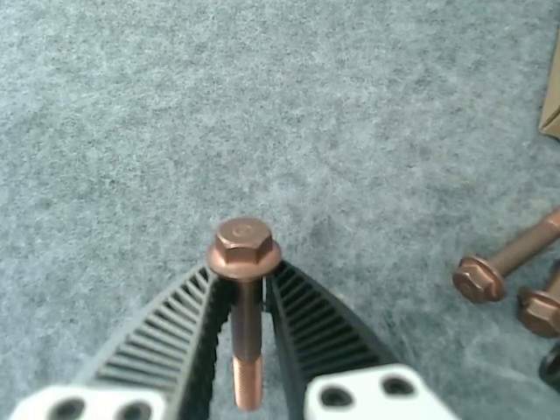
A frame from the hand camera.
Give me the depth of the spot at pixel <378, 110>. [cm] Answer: ~19.7 centimetres
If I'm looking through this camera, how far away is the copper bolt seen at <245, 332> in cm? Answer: ~11.8 centimetres
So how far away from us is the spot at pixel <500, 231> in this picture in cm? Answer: ~16.6 centimetres
